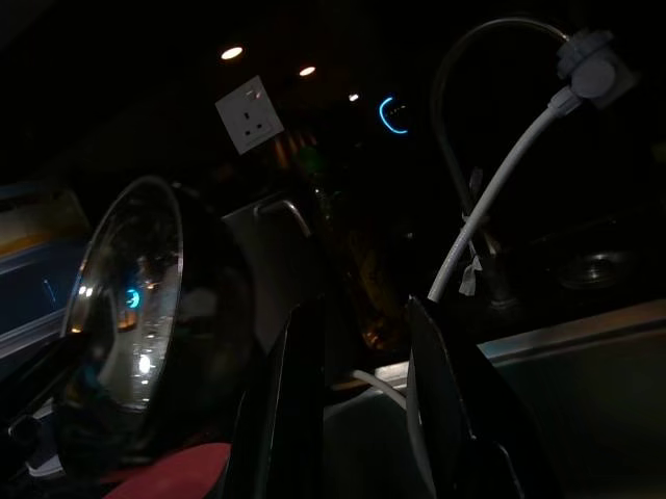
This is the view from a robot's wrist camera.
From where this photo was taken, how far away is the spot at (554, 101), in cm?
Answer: 32.9 cm
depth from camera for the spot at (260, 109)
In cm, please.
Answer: 57.9 cm
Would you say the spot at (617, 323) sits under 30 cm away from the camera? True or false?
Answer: false
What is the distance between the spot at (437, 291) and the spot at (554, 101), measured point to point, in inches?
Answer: 7.2 in
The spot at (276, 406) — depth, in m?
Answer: 0.068 m
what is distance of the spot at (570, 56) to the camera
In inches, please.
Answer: 12.8 in
